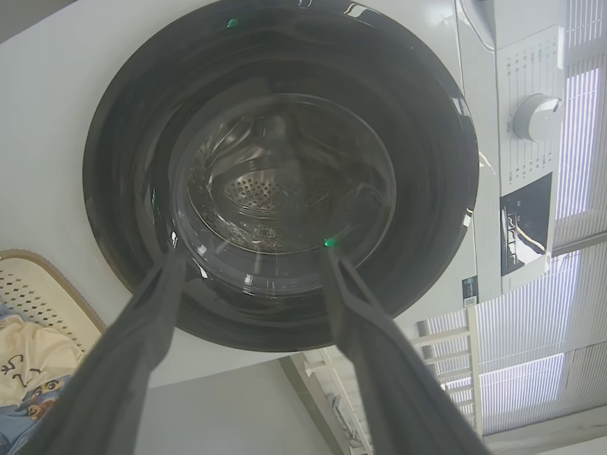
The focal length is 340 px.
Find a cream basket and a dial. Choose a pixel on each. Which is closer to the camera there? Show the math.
Cream basket: pixel (21, 277), depth ≈ 46.3 cm
Dial: pixel (536, 117), depth ≈ 39.2 cm
Depths: 39.2 < 46.3
Closer to the camera: dial
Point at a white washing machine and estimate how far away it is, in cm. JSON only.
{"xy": [92, 148], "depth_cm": 38.2}
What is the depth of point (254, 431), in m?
1.26
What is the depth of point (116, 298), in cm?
54.4
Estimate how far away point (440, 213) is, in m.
0.43
